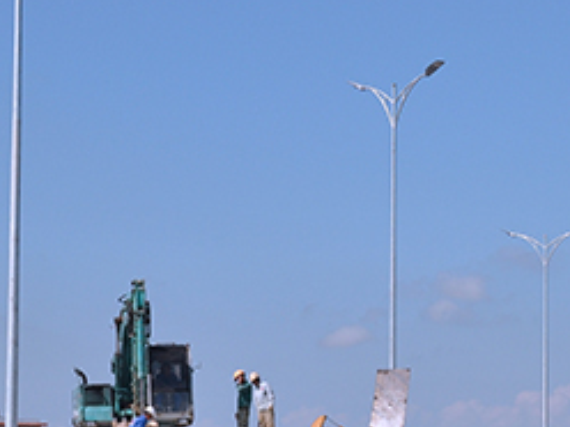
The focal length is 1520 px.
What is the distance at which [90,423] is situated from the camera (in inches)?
1660

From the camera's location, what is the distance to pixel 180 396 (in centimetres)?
4184

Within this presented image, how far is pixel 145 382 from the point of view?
40.5 m

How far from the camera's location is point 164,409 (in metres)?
41.4

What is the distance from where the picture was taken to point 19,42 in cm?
2877

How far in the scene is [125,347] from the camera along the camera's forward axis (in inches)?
1626
